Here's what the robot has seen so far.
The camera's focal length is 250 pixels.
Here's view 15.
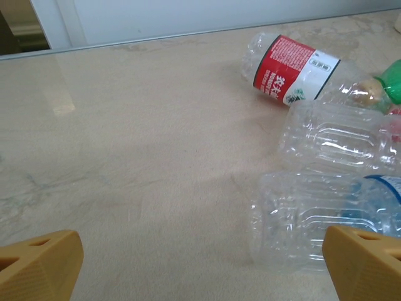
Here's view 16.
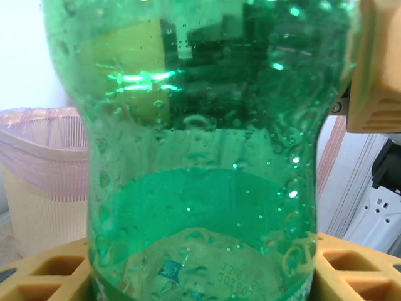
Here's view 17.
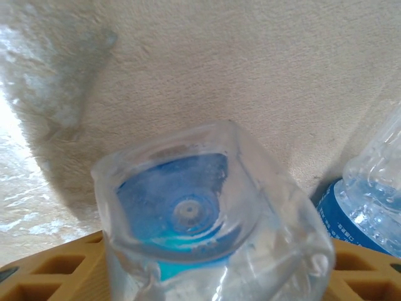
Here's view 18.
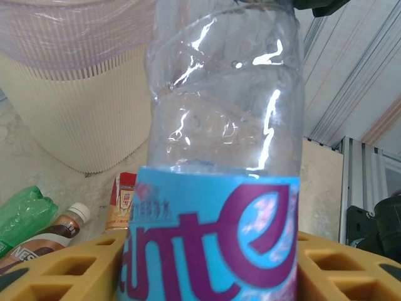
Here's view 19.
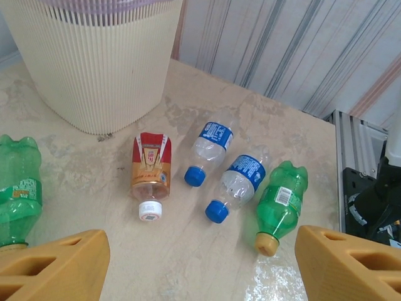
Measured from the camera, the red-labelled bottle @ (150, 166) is 34 cm away.
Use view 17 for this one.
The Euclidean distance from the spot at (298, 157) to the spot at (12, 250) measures 12 cm.
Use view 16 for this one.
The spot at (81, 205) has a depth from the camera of 42 cm.
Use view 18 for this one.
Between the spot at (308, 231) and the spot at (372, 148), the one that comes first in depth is the spot at (308, 231).
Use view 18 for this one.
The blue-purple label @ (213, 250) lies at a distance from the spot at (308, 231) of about 43 cm.
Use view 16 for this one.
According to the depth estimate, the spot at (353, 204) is 69 cm from the camera.
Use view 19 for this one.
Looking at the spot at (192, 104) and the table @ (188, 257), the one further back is the spot at (192, 104).
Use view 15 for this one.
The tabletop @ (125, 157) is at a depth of 23 cm.
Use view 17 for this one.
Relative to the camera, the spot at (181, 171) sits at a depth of 9 cm.
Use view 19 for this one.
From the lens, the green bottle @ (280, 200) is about 35 cm away.
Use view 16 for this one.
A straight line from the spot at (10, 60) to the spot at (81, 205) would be 46 cm long.
